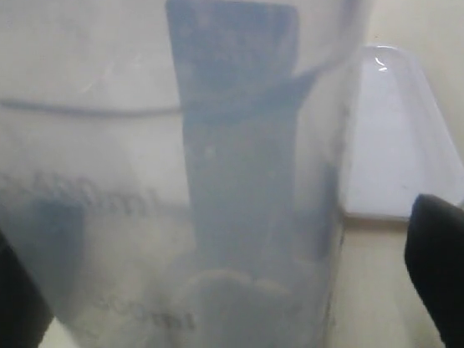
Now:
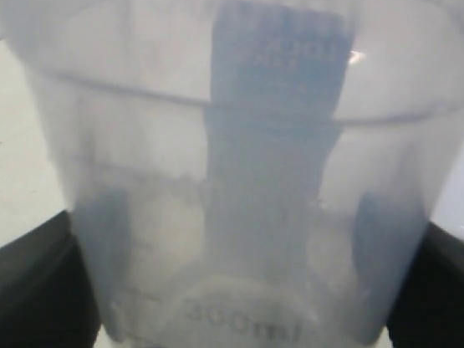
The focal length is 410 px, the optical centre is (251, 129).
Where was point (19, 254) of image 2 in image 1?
on the gripper
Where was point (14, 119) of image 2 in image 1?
out of view
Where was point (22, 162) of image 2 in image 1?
out of view
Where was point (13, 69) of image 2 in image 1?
out of view
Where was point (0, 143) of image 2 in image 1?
out of view
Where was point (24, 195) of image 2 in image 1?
out of view
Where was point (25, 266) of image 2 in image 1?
on the gripper
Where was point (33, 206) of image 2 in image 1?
out of view
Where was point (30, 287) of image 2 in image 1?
on the gripper
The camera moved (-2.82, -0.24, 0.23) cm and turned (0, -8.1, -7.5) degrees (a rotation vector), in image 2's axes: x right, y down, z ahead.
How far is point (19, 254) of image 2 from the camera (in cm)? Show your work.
Match in image 1: it moves with the camera, so can't triangulate
Estimated depth ≈ 7.8 cm
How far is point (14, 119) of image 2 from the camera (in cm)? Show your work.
Match in image 1: out of view, so can't triangulate
Estimated depth ≈ 30.1 cm
